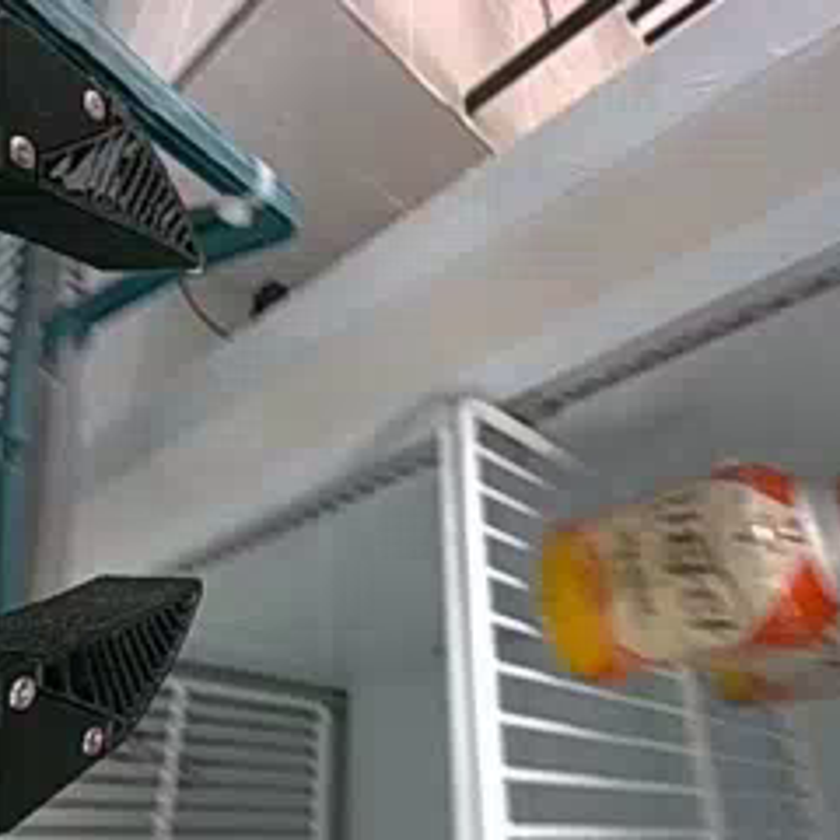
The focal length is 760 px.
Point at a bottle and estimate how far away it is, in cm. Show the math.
Location: (708, 575)
Opposite edges: (720, 471), (750, 651)
Apparent size = √((750 - 720)² + (651 - 471)²) = 182 px
Physical size ≈ 6.0 cm
Depth = focal length × physical size / apparent size = 760 × 6.0 / 182 = 25.1 cm
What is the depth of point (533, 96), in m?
1.24
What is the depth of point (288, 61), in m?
1.01
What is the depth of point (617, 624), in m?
0.27
